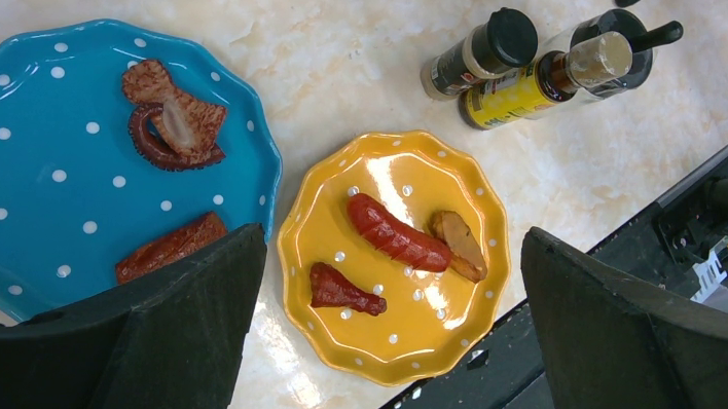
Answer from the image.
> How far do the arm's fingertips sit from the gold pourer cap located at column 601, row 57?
19.3 cm
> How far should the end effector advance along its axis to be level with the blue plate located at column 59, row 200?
8.6 cm
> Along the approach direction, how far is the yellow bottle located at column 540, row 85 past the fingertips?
16.7 cm
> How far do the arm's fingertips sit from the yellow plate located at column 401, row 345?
23.4 cm
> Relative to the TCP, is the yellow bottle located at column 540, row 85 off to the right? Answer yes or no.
yes
